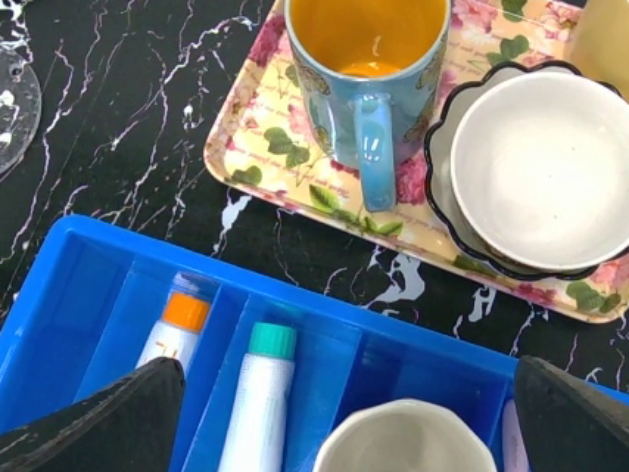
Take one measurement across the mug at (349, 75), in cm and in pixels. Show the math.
Real size ≈ 7.4 cm
Endpoints: (298, 75), (439, 75)
Size in the image = 439 − 298 = 141 px
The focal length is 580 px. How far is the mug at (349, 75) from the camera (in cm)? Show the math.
Distance from the camera = focal length × real size ÷ size in the image = 580 × 7.4 ÷ 141 = 30.4 cm
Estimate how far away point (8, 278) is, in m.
0.387
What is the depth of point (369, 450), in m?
0.339
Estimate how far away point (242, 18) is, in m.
0.426
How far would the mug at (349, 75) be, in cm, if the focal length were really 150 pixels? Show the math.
Distance from the camera = focal length × real size ÷ size in the image = 150 × 7.4 ÷ 141 = 7.9 cm
